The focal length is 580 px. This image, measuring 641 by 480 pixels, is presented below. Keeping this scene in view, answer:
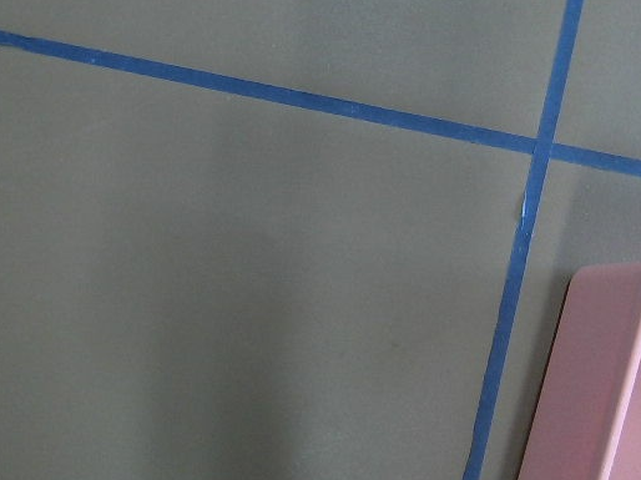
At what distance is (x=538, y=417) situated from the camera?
0.355 m

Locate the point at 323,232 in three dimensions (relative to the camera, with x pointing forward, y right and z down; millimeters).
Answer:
(362, 2, -5)

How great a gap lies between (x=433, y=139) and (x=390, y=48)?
6.3 cm

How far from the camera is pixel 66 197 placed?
0.362 m

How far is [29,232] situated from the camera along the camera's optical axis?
362 millimetres

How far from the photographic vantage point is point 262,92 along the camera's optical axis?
362mm

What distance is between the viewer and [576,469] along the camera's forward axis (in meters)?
0.288

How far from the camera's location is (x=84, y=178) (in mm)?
362

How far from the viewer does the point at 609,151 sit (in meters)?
0.362

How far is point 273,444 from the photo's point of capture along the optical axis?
1.190ft

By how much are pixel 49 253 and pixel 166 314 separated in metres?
0.085

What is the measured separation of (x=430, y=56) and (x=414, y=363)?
0.628 ft

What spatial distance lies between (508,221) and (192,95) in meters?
0.212

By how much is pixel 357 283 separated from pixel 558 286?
123mm

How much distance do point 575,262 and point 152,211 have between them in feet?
0.869

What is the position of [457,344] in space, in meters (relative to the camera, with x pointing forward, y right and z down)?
(0.362, 0.084, 0.065)

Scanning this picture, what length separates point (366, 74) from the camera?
362 millimetres

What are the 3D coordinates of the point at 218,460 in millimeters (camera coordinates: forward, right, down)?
(363, -64, 139)
